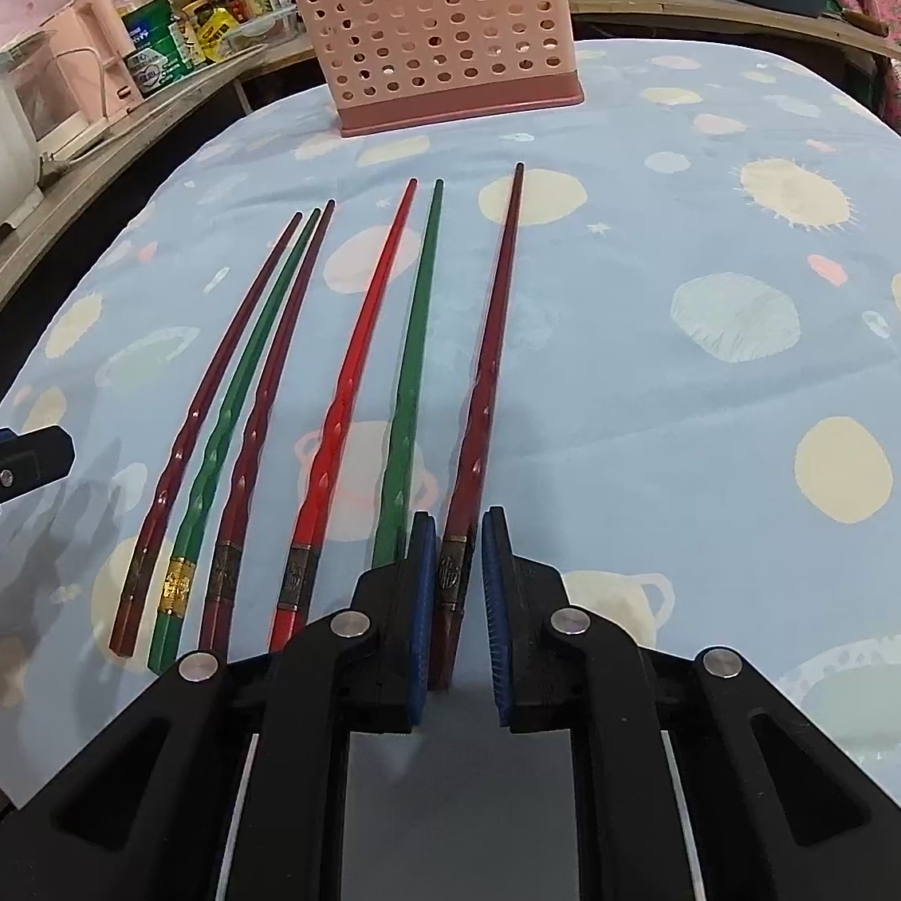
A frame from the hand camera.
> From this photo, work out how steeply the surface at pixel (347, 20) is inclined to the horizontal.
89 degrees
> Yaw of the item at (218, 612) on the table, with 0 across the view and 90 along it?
80 degrees
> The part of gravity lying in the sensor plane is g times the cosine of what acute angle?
56 degrees
